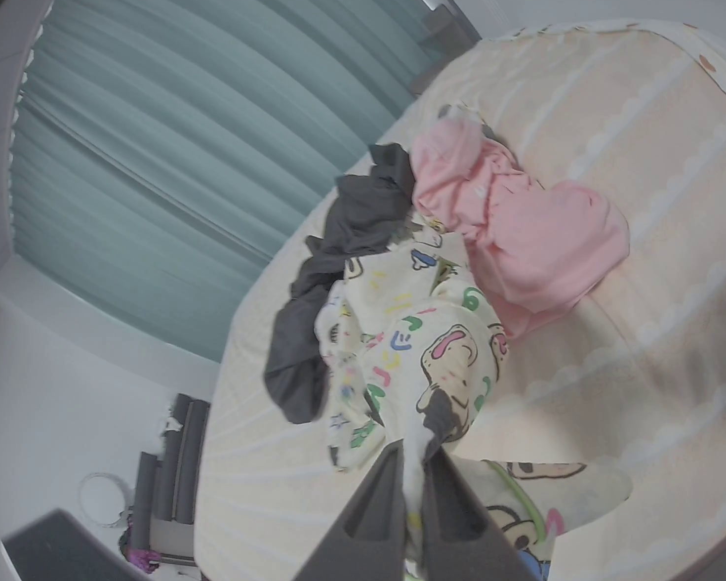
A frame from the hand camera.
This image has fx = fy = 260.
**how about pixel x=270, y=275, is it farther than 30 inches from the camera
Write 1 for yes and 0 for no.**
1

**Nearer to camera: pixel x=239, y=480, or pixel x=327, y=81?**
pixel x=239, y=480

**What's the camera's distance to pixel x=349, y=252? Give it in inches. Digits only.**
15.9

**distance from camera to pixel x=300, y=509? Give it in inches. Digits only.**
13.3

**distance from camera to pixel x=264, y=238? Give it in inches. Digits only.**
65.7

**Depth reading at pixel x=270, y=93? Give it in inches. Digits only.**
42.7

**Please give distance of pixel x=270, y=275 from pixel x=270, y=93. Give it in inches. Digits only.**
36.0

